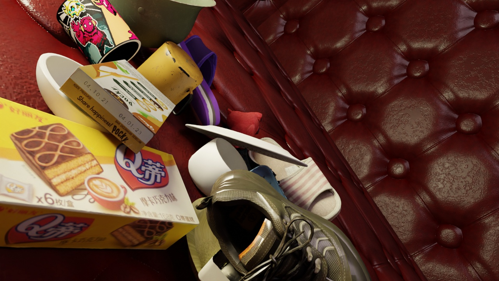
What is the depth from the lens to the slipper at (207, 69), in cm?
78.0
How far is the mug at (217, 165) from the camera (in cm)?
63.3
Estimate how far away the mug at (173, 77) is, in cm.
66.3
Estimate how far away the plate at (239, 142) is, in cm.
68.1
